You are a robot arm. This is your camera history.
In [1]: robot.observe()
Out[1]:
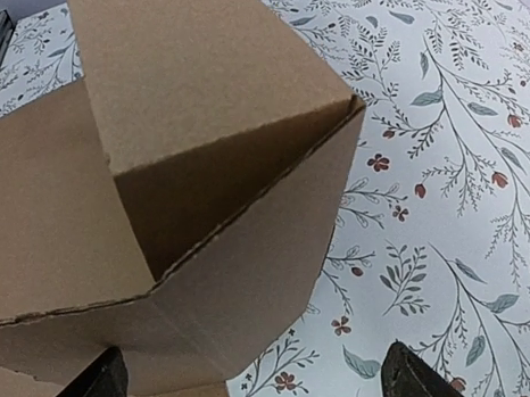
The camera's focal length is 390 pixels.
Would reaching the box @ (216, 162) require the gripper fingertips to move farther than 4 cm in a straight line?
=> yep
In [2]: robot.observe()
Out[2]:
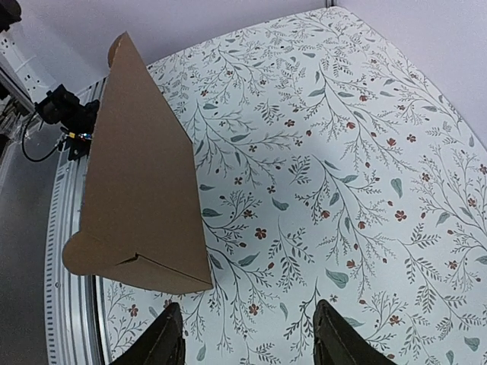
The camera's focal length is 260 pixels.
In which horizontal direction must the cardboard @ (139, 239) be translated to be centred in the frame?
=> right
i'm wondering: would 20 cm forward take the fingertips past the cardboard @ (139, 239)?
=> yep
